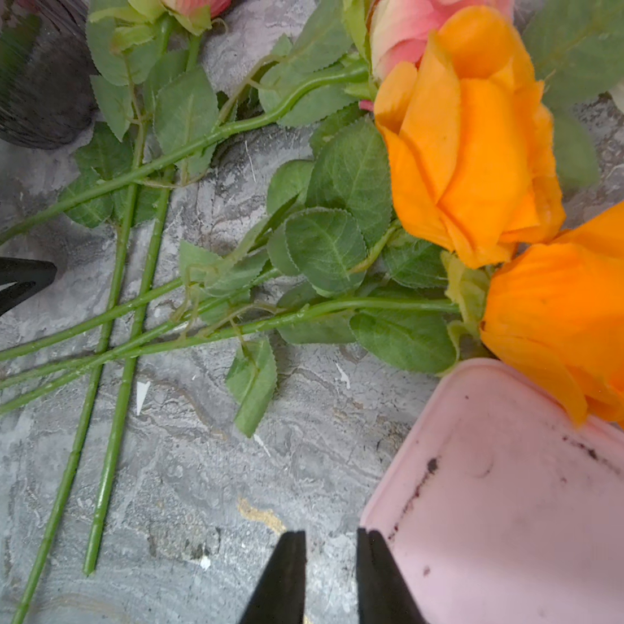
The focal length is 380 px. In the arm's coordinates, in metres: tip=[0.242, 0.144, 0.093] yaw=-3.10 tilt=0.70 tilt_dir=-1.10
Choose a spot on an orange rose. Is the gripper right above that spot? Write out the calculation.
Orange rose: at (594, 312)
Going straight down, the gripper lands at: (384, 497)
Gap right in the picture ≈ 0.068 m
Gap up in the picture ≈ 0.058 m
Picture right, in the arm's axes = (cos(yaw), sin(yaw)) = (cos(-3.10), sin(-3.10)) = (-0.999, -0.042)
Picture up, in the arm's axes = (-sin(yaw), cos(yaw)) = (0.042, -0.999)
Move = gap right × picture right + gap up × picture up = 0.068 × (-0.999, -0.042) + 0.058 × (0.042, -0.999) = (-0.065, -0.061) m
New position = tip + move = (0.242, 0.144) + (-0.065, -0.061) = (0.177, 0.083) m
Distance to move = √((-0.065)² + (-0.061)²) = 0.089 m
Lined up (within 0.02 m)? 0.089 ≥ 0.02, so no
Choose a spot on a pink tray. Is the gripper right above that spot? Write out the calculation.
Pink tray: at (579, 563)
Going straight down, the gripper lands at: (384, 497)
Gap right in the picture ≈ 0.065 m
Gap up in the picture ≈ -0.014 m
Picture right, in the arm's axes = (cos(yaw), sin(yaw)) = (cos(-3.10), sin(-3.10)) = (-0.999, -0.042)
Picture up, in the arm's axes = (-sin(yaw), cos(yaw)) = (0.042, -0.999)
Move = gap right × picture right + gap up × picture up = 0.065 × (-0.999, -0.042) + (-0.014) × (0.042, -0.999) = (-0.066, 0.011) m
New position = tip + move = (0.242, 0.144) + (-0.066, 0.011) = (0.176, 0.155) m
Distance to move = √((-0.066)² + 0.011²) = 0.067 m
Lined up (within 0.02 m)? 0.067 ≥ 0.02, so no
